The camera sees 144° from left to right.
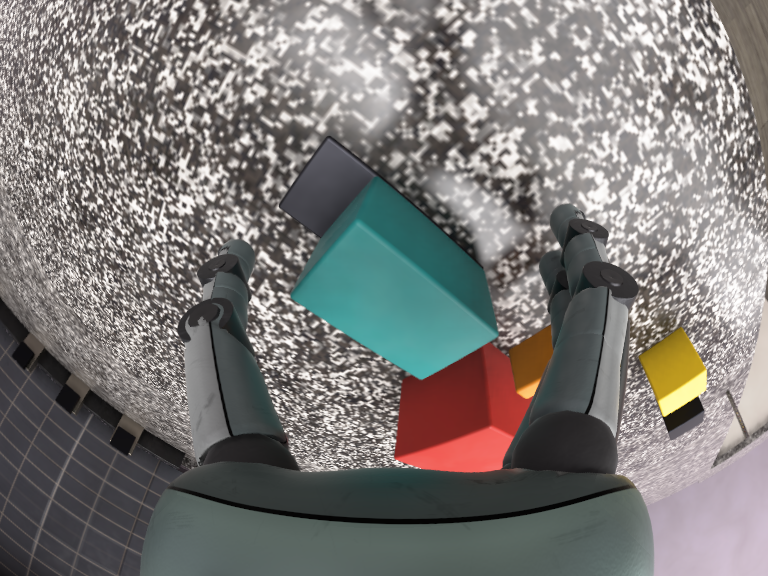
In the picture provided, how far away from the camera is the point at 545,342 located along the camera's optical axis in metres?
0.142

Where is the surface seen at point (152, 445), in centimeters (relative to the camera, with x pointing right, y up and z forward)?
(-62.2, -42.3, 57.8)

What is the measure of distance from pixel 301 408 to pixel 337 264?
24.3 centimetres

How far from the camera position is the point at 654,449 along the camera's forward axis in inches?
13.91

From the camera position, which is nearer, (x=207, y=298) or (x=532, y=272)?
(x=207, y=298)

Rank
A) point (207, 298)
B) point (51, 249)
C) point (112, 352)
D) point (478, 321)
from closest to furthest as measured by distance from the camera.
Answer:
point (207, 298) < point (478, 321) < point (51, 249) < point (112, 352)

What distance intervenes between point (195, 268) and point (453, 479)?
21.9 centimetres

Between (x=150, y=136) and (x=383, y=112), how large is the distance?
0.466 feet

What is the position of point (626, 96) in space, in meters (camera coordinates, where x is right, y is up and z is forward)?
(0.116, 0.092, 0.093)

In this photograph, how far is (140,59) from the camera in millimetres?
99

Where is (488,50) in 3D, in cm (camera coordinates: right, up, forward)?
(4.4, 10.0, 9.7)

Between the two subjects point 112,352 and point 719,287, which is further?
point 112,352

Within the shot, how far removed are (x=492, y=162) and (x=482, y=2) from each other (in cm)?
7.6

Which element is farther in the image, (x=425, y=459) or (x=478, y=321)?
(x=425, y=459)

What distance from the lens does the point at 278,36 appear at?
0.099 m

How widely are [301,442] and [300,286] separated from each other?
336 millimetres

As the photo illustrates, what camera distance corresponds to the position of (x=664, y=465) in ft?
1.447

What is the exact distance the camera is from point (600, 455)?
3.2cm

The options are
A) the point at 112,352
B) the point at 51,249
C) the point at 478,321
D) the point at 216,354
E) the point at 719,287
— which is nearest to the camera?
the point at 216,354

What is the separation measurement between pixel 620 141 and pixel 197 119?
219 millimetres

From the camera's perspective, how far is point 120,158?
13.9 cm

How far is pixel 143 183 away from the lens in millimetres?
151

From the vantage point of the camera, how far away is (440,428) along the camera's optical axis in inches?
6.84
